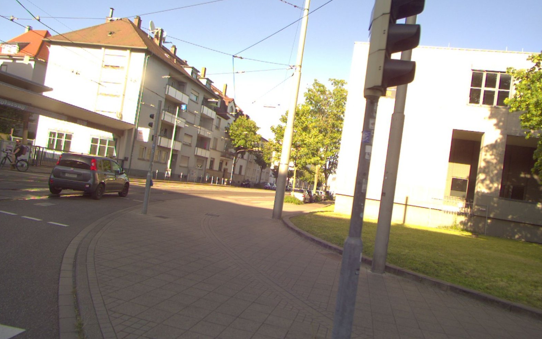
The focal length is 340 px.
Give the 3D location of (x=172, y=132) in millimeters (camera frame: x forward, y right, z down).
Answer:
(43955, -12407, -4494)

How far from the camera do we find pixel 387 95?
2652 millimetres

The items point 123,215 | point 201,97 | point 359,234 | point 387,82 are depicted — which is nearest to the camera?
point 387,82

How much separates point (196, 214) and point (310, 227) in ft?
13.9

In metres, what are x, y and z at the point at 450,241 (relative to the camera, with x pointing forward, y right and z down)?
(13.28, 7.27, 2.82)

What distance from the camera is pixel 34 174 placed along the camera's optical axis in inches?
795

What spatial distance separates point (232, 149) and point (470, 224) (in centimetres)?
4493

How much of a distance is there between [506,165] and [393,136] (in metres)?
23.1

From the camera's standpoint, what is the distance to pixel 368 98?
267 cm

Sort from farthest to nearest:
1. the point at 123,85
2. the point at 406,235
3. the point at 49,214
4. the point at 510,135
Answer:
the point at 123,85, the point at 510,135, the point at 406,235, the point at 49,214

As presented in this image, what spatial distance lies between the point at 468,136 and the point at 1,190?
26304 mm

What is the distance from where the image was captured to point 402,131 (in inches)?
271

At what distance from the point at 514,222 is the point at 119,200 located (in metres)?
22.5

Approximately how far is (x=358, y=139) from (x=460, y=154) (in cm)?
886

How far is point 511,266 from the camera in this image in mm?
8910

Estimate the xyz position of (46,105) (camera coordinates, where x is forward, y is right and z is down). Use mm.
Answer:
(26163, -16582, -4532)

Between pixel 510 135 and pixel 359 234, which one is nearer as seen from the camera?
pixel 359 234

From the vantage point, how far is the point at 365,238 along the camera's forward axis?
11258mm

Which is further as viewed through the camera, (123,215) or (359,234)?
(359,234)

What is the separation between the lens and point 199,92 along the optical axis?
46867 mm

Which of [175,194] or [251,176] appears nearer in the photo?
[175,194]

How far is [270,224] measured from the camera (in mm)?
12905

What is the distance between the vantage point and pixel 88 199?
12.0 m
